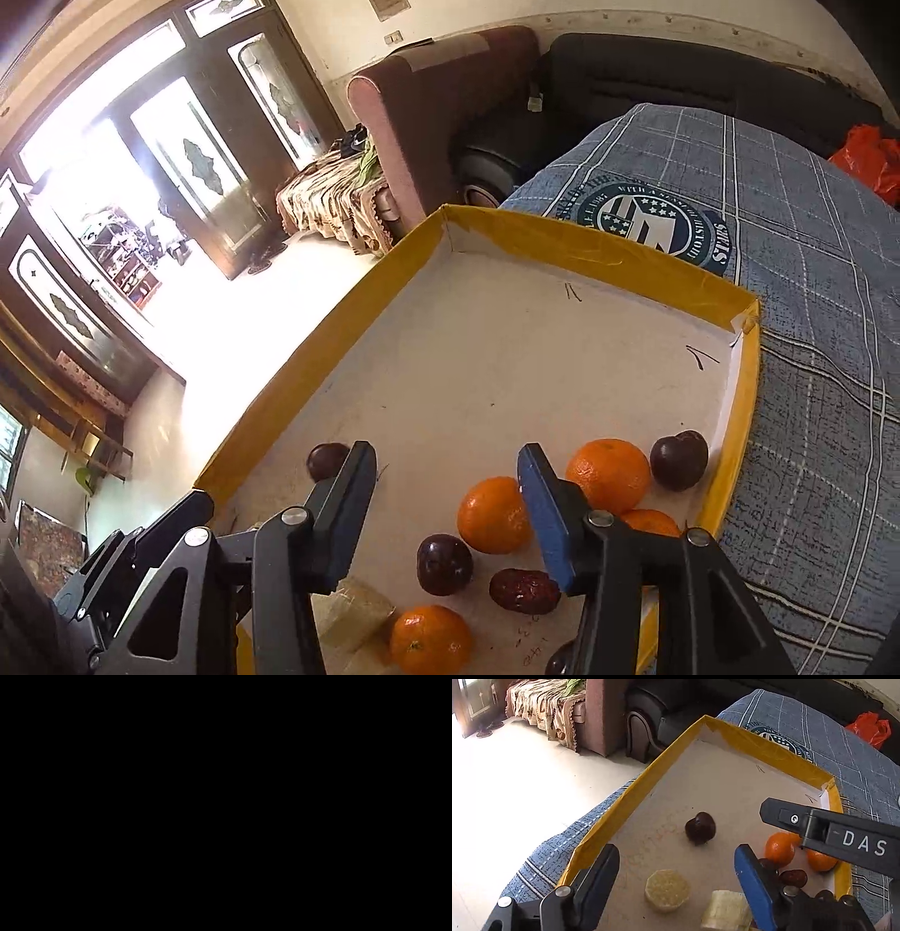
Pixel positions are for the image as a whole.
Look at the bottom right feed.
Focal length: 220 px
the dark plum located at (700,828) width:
1.2 in
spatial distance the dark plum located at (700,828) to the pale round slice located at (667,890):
2.8 in
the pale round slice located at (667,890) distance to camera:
5.2 in
